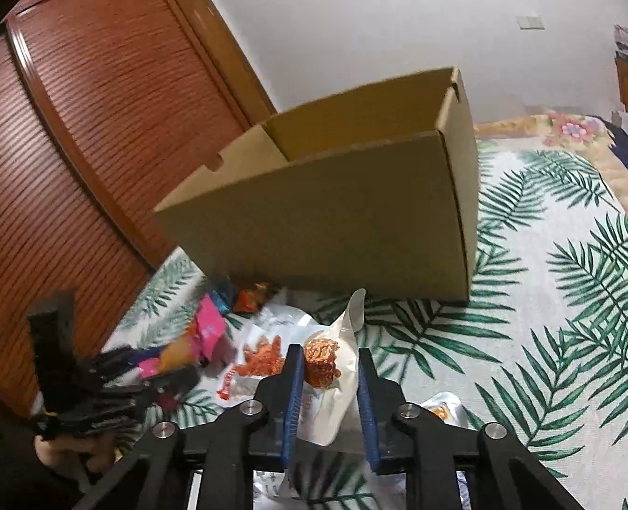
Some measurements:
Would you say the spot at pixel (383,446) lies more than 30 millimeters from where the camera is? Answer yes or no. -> yes
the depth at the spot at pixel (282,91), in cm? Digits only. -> 198.8
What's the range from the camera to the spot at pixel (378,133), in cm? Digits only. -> 35.3
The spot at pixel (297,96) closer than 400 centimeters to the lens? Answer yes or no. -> yes
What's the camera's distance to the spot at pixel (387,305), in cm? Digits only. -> 21.3
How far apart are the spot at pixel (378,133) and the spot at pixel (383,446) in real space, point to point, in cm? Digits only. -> 36.5
